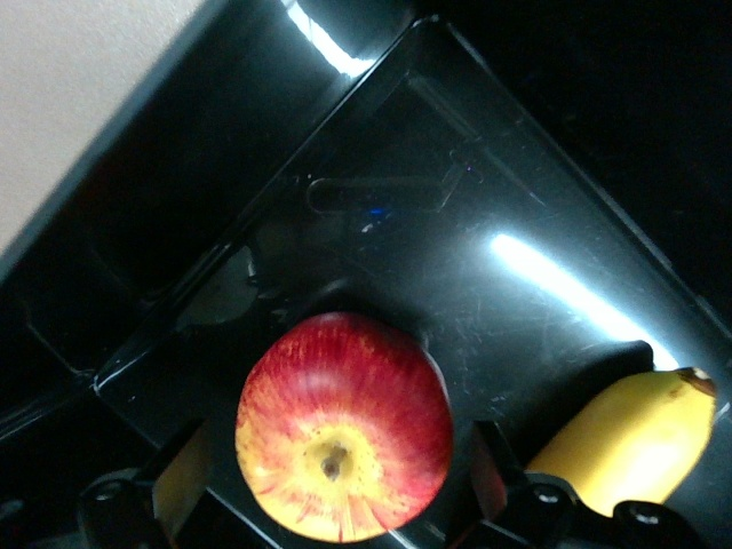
What depth does the camera see the tray floor at 458,263 at? Reply in plain English.
186 mm from the camera.
How far is the banana at 641,435 to the tray floor at 458,263? Reply in plain English.
Roughly 92 mm.
Who is nearer to the camera, the surface at 432,193 or the surface at 389,404? Reply in plain English.
The surface at 389,404 sits closer.
Which of the two, the surface at 23,41 or the surface at 437,472, is further from the camera? Reply in plain English.
I think the surface at 23,41.
Tell me the distance from the viewpoint to the banana at 641,435. Reply in plain English.
I'd say 160 mm.
ok so the surface at 694,456 and the surface at 685,159, which one is further away from the camera in this shot
Reply in plain English.
The surface at 694,456 is further.
Compute the depth of the surface at 211,66 in camera coordinates. Reply in plain English.
The depth is 89 mm.
